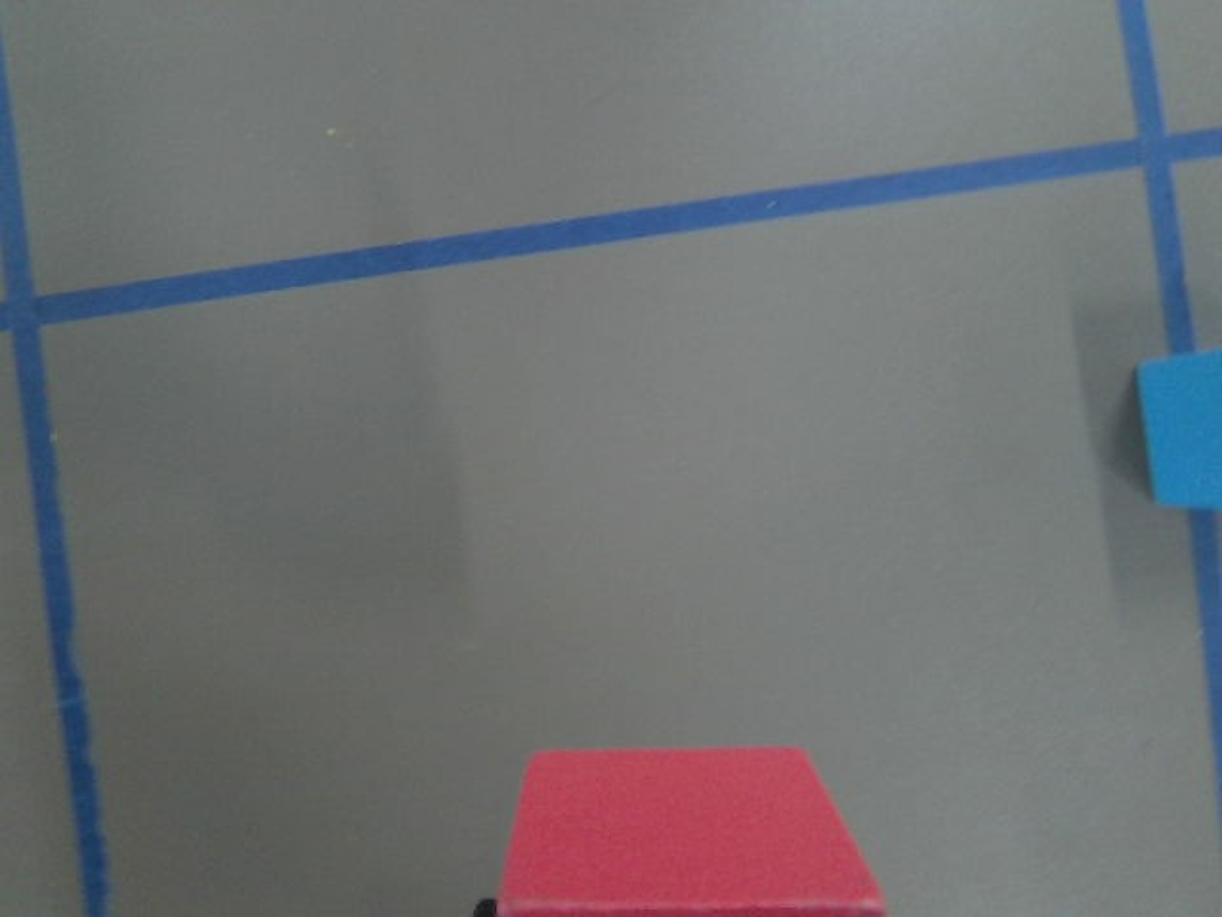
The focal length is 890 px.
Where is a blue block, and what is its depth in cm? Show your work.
Pixel: (1180, 386)
Endpoints: (1179, 356), (1179, 505)
Apparent size = 505 - 356 = 149 px
Physical size: about 4.9 cm
Depth = focal length * physical size / apparent size = 890 * 4.9 / 149 = 29.3 cm
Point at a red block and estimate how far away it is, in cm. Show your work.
Pixel: (697, 831)
Endpoints: (514, 832), (848, 832)
Apparent size = 848 - 514 = 334 px
Physical size: about 5.2 cm
Depth = focal length * physical size / apparent size = 890 * 5.2 / 334 = 13.9 cm
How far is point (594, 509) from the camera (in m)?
0.307
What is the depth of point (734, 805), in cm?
14.5
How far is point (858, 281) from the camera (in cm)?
30.7
